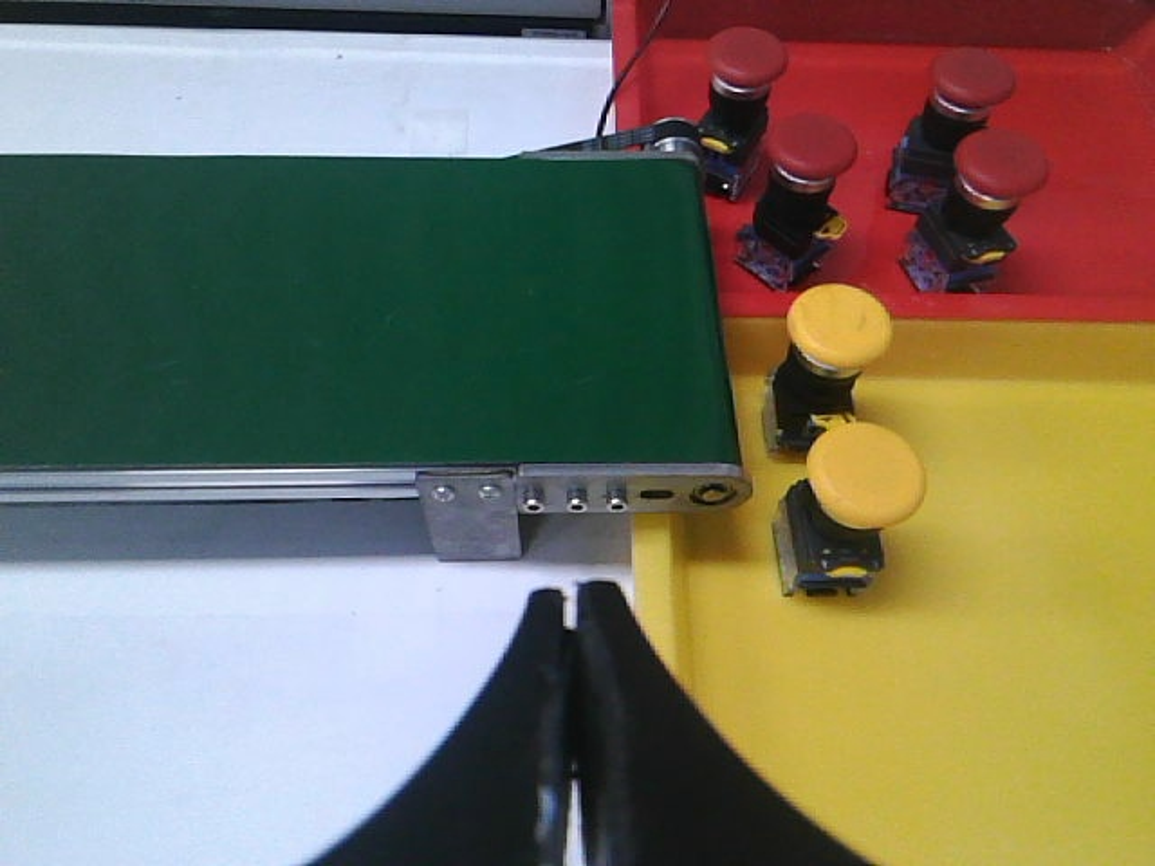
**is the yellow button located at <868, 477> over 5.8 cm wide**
no

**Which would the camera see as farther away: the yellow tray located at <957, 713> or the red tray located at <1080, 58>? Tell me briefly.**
the red tray

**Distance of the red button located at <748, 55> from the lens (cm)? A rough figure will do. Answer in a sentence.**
The red button located at <748, 55> sits about 41 cm away.

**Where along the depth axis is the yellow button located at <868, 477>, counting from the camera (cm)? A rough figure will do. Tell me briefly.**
Looks like 29 cm.

